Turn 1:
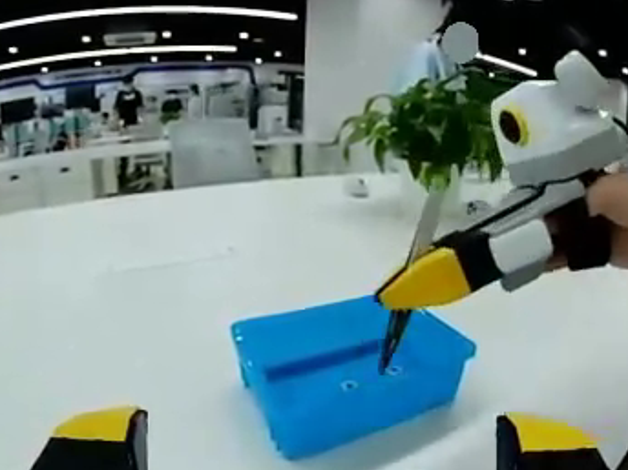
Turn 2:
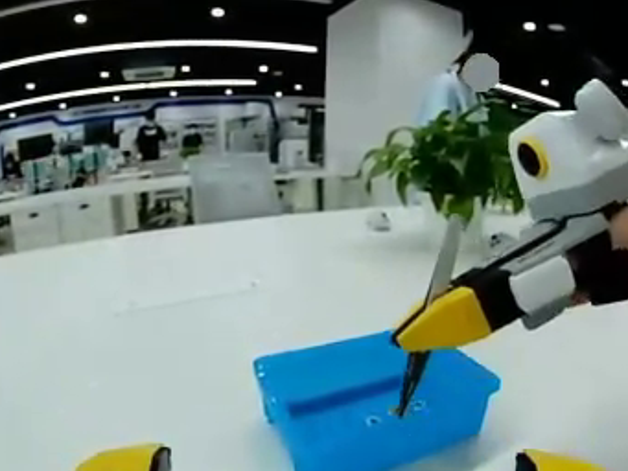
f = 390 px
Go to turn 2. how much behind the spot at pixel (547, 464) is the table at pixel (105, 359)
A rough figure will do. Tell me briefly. Estimated 31 centimeters.
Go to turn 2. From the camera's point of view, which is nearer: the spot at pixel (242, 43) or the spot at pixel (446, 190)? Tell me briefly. The closer one is the spot at pixel (446, 190).
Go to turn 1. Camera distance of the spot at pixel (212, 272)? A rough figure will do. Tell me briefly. 54 centimeters.
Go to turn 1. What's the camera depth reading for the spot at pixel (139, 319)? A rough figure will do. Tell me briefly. The spot at pixel (139, 319) sits about 40 centimeters away.
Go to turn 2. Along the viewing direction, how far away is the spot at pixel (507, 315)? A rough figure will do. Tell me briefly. 18 centimeters.
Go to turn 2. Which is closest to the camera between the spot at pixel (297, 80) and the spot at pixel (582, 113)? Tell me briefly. That would be the spot at pixel (582, 113).
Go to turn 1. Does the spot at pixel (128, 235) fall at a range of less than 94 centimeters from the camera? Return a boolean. true
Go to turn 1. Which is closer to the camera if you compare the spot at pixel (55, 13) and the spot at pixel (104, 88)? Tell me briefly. It's the spot at pixel (55, 13).
